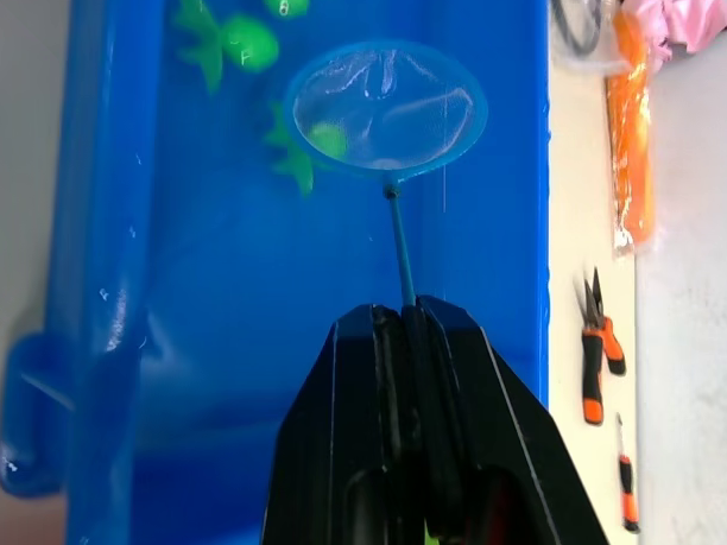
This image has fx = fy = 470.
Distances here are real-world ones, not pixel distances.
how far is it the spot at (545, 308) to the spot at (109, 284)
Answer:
17.7 cm.
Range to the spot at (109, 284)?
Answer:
8.7 cm.
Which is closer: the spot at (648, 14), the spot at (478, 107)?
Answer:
The spot at (478, 107).
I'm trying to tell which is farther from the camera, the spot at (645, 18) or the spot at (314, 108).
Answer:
The spot at (645, 18).
